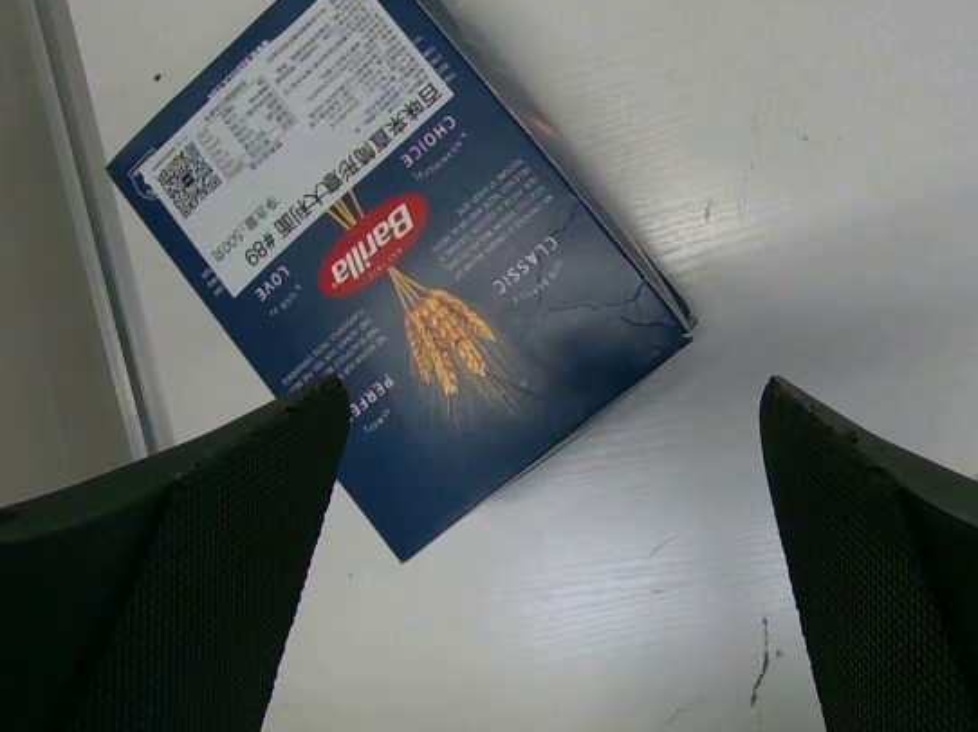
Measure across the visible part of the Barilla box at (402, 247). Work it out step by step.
Physical size ≈ 19.2 cm
Opposite edges: (241, 36), (555, 448)
Size in pixels = √((555 − 241)² + (448 − 36)²) = 518 px
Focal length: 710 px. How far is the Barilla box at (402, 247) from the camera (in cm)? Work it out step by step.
Depth = focal length × physical size / size in pixels = 710 × 19.2 / 518 = 26.3 cm
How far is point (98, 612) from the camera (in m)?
0.073
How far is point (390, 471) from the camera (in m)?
0.257
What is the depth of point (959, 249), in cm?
28.9
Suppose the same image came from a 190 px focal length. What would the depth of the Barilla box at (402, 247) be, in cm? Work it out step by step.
Depth = focal length × physical size / size in pixels = 190 × 19.2 / 518 = 7.0 cm
